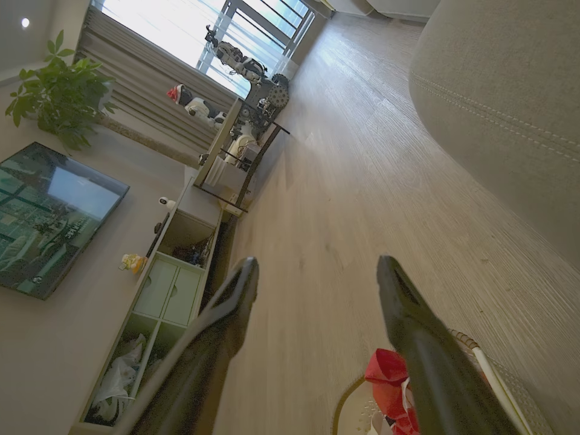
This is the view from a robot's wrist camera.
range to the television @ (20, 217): 2.05m
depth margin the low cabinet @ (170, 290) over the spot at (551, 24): 1.62m
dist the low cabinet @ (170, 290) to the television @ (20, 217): 1.17m
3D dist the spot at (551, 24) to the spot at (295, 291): 1.09m
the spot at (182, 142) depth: 3.50m
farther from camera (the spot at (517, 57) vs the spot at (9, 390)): the spot at (9, 390)
